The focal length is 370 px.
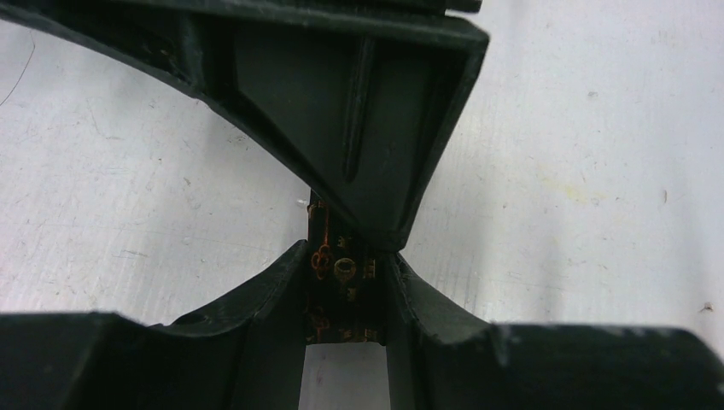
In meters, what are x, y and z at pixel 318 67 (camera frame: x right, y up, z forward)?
(-0.010, 0.035, 0.091)

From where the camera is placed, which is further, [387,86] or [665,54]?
[665,54]

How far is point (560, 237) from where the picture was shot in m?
0.16

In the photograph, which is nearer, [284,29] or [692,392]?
[692,392]

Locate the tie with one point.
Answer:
(342,272)

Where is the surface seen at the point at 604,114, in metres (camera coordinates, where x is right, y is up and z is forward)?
(0.118, 0.046, 0.176)

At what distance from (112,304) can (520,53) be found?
0.21m

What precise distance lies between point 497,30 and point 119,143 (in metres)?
0.19

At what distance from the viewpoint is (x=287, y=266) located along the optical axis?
0.11m

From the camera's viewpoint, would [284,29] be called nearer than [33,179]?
Yes

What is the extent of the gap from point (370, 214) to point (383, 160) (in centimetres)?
2.0

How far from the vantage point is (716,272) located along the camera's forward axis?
6.33 inches

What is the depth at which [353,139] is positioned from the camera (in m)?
0.10

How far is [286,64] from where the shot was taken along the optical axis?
0.09m

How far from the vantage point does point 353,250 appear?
132 millimetres

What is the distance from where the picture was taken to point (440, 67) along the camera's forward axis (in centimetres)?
8.8

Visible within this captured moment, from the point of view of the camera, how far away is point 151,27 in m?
0.08

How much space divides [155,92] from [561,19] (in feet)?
0.67
